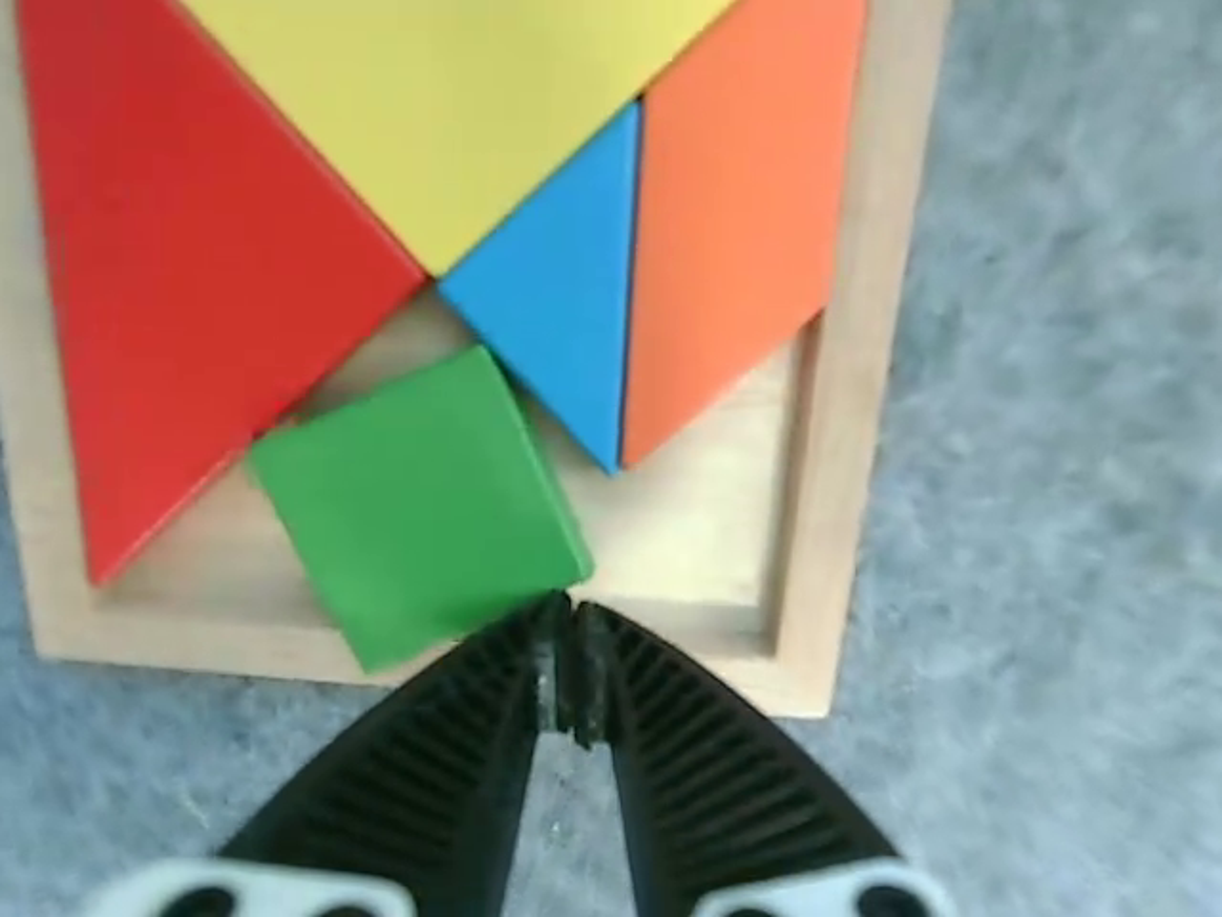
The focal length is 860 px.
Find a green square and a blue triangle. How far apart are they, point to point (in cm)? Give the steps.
Green square: at (411, 505), depth: about 11.9 cm
Blue triangle: at (564, 308), depth: about 11.0 cm
Difference across the image: about 3.4 cm
Depth difference = 11.9 - 11.0 = 0.9 cm
Straight-line distance = sqrt(difference across the image^2 + depth difference^2) = sqrt(3.4^2 + 0.9^2) = 3.5 cm
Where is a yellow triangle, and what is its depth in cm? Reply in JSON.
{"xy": [442, 98], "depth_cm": 10.3}
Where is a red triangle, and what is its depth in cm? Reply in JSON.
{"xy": [182, 287], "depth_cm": 11.0}
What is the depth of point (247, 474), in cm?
12.6
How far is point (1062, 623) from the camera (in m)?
0.13
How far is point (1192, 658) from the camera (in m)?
0.13
